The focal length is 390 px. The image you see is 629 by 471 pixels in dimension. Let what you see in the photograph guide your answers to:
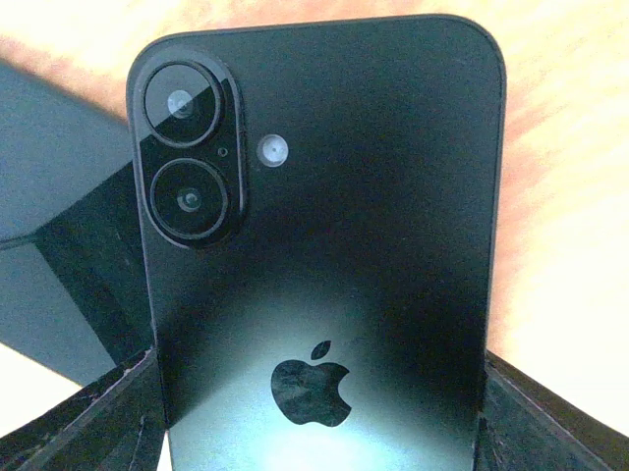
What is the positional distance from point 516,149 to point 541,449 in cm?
5.8

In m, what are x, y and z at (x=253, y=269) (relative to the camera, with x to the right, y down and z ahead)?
(-0.012, 0.007, 0.077)

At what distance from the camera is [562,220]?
0.277 feet

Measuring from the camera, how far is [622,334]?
88 mm

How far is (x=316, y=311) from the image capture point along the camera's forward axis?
0.077m

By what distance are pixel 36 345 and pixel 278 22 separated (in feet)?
0.347

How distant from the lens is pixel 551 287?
0.290 feet

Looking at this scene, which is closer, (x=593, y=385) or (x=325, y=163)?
(x=325, y=163)

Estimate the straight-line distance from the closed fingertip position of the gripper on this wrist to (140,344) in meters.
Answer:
0.045

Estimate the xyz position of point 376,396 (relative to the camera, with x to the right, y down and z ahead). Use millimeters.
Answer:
(13, 34, 79)

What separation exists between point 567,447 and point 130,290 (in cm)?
9.4

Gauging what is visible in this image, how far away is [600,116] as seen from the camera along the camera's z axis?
79 millimetres

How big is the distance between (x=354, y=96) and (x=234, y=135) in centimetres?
2.3

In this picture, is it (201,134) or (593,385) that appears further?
(593,385)

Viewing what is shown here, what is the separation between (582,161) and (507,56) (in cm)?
2.7

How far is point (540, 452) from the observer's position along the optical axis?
0.209 ft

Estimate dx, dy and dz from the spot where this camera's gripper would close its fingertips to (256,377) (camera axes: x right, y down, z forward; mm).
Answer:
(-12, -3, -14)

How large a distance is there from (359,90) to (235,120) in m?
0.023

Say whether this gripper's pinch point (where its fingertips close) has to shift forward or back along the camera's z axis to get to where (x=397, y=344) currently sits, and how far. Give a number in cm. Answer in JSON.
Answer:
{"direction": "back", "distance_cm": 1.9}

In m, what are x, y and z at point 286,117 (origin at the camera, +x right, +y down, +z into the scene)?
(-0.005, -0.021, 0.070)

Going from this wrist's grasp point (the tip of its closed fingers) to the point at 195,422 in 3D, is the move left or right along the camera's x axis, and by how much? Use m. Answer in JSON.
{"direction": "left", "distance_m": 0.026}

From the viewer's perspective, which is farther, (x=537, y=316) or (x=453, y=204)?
(x=537, y=316)

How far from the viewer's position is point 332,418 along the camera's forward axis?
0.265ft

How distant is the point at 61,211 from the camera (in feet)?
0.308

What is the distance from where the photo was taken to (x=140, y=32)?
89 mm
